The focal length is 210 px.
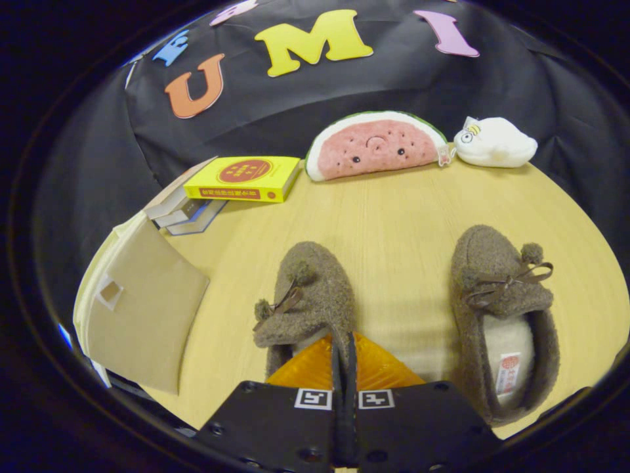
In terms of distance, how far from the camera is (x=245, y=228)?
15.53 inches

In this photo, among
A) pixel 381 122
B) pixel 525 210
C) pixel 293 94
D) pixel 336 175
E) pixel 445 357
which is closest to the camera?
pixel 445 357

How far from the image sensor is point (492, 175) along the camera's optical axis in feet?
1.045

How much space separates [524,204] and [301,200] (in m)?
0.432

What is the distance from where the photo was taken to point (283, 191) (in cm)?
42.4

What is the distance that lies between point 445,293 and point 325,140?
37.8 cm

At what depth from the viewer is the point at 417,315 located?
171 mm

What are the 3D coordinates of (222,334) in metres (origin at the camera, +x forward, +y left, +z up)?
(0.216, 0.120, -0.134)

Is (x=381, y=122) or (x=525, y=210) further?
(x=381, y=122)

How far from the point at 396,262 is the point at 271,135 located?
677 millimetres

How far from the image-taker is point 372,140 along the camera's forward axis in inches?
14.04

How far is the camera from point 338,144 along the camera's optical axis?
38.1 centimetres

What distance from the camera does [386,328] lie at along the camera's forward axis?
0.563 feet

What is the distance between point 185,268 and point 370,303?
0.257m

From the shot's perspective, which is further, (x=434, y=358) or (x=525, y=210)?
(x=525, y=210)

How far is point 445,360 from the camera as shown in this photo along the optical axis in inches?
4.85

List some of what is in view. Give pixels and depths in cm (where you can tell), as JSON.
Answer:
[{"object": "light wooden table", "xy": [398, 217], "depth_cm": 29.4}, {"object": "beige storage box", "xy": [140, 316]}, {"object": "watermelon plush", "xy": [377, 146], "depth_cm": 36.2}, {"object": "white plush", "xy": [495, 142], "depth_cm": 25.7}, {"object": "yellow book", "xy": [243, 178], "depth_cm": 44.0}]

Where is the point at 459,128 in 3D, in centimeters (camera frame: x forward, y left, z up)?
(49.9, -46.7, 43.5)
